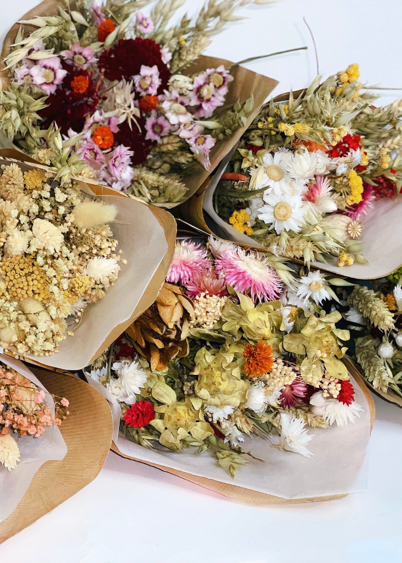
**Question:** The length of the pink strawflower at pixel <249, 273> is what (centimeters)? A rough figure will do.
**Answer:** 6 centimeters.

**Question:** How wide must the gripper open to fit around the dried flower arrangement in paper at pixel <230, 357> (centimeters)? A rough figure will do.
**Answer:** 23 centimeters.

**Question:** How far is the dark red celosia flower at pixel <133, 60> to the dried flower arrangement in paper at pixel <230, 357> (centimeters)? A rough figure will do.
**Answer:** 26 centimeters.

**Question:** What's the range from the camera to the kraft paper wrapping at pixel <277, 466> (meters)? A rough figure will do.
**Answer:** 0.47 meters.

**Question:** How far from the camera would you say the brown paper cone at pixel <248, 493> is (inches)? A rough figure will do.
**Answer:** 18 inches.

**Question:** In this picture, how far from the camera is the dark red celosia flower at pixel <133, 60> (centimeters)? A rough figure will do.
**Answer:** 43 centimeters.

